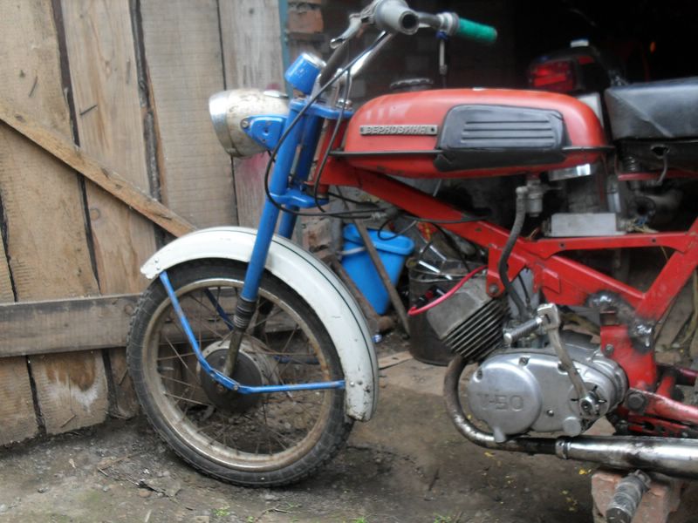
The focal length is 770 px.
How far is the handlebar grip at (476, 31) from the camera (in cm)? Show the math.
Edge pixels: (457, 26), (497, 38)
Physical size ≈ 8.9 cm
Apparent size = √((497 − 457)² + (38 − 26)²) = 42 px
Distance from the camera = focal length × physical size / apparent size = 770 × 8.9 / 42 = 163.2 cm
